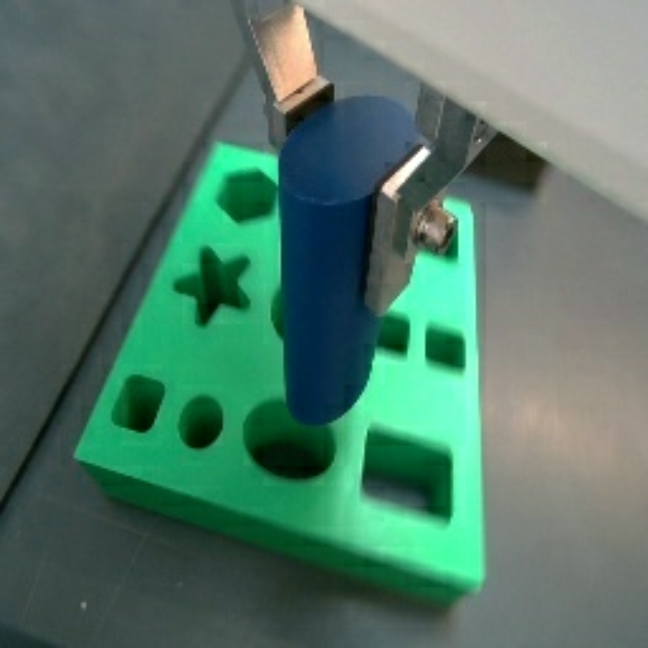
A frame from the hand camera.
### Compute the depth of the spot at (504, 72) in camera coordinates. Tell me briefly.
6.5cm or so.

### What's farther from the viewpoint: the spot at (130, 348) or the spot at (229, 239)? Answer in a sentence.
The spot at (229, 239) is further away.

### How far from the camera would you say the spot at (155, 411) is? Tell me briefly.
Estimated at 26.8cm.

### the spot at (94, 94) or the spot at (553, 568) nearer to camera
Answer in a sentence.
The spot at (553, 568) is closer.

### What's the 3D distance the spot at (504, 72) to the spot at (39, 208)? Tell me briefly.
About 32.8cm apart.

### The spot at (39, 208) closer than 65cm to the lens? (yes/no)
Yes

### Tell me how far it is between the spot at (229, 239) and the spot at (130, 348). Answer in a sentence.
They're about 9.5cm apart.

